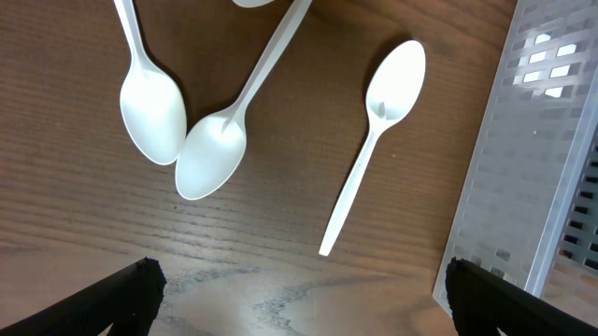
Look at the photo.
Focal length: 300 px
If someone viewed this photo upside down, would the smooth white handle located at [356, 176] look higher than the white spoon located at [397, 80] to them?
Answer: yes
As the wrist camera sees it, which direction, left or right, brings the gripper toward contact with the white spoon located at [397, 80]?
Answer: right
